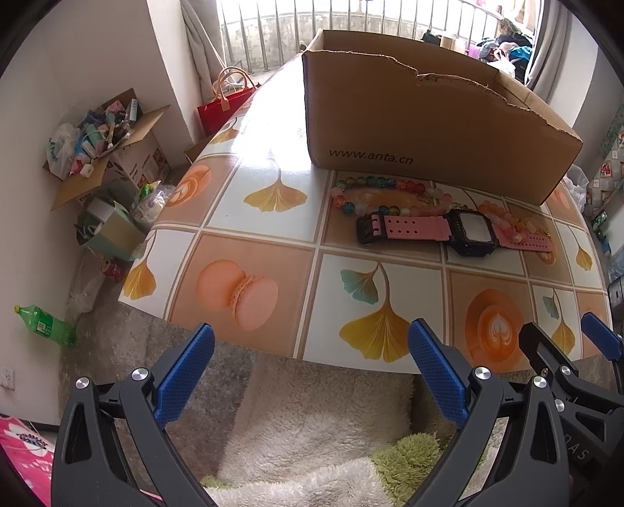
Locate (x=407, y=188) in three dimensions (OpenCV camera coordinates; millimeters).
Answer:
(85, -60, 190)

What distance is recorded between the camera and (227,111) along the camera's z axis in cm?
84.9

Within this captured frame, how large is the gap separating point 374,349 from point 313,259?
72 mm

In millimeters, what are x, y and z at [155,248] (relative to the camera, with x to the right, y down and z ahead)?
(-138, -9, 186)

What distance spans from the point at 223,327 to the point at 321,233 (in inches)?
3.76

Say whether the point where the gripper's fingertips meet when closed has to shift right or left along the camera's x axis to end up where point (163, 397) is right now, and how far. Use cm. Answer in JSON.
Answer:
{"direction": "left", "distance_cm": 4.6}

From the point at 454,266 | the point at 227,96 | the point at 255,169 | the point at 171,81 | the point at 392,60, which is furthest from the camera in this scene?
the point at 227,96

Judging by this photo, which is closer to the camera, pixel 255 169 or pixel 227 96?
pixel 255 169

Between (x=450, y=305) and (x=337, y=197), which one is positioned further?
(x=337, y=197)

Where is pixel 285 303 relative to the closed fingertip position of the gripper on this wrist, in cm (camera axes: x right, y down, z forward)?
(-1.5, -0.6, 2.2)

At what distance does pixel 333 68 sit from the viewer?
4.89 inches

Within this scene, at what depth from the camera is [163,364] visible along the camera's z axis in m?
0.07

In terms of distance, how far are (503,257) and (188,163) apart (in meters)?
1.16

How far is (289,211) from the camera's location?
0.626ft

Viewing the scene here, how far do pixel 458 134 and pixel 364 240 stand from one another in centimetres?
12.3

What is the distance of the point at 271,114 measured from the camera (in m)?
0.29

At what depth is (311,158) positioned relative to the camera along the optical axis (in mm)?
209

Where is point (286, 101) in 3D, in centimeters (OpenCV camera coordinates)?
(-3.5, -23.8, 31.1)

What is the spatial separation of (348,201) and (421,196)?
6.6 centimetres

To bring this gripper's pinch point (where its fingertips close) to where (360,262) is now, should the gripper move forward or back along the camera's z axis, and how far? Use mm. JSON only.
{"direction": "forward", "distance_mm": 31}

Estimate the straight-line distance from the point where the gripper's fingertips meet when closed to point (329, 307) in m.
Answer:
0.02

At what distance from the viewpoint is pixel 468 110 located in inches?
5.04

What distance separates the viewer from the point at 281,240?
0.18m

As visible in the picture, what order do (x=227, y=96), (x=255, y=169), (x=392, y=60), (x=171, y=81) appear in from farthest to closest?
(x=227, y=96) > (x=171, y=81) > (x=255, y=169) > (x=392, y=60)

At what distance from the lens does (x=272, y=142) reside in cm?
24.9

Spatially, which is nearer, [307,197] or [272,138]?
[307,197]

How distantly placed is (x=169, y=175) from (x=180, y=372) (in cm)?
115.7
